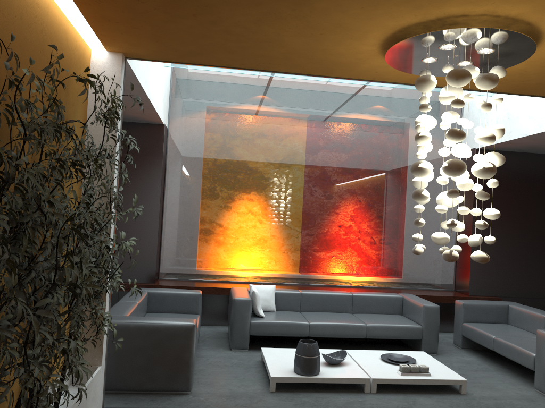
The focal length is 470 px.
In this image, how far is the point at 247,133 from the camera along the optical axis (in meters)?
7.73

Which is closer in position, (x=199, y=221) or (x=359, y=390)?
(x=359, y=390)

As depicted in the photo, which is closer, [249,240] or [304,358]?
[304,358]

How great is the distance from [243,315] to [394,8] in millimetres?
4144

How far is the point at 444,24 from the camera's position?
3039mm

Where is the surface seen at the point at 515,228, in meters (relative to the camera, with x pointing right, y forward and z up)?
(3.99, 7.74, -0.41)

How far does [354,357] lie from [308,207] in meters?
3.01

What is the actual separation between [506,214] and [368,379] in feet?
14.7

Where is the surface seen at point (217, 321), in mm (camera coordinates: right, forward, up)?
(-834, 7149, -1778)

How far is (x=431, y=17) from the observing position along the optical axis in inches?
116

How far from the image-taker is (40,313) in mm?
1715

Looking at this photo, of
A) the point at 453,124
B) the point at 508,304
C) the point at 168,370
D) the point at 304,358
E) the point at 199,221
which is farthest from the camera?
the point at 453,124

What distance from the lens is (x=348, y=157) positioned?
7930 mm

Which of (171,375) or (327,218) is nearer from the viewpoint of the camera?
(171,375)

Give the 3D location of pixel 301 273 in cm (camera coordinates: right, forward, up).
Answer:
(48, 779, -116)

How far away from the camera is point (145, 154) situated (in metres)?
7.06

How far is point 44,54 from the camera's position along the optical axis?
9.51 ft

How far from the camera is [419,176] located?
3.22 metres

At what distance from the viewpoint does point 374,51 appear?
141 inches

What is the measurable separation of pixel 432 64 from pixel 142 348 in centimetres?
348

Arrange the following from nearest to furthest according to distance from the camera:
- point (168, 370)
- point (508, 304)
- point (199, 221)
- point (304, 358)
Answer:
point (168, 370), point (304, 358), point (508, 304), point (199, 221)

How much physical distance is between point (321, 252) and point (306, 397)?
11.6ft

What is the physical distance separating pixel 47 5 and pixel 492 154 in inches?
120
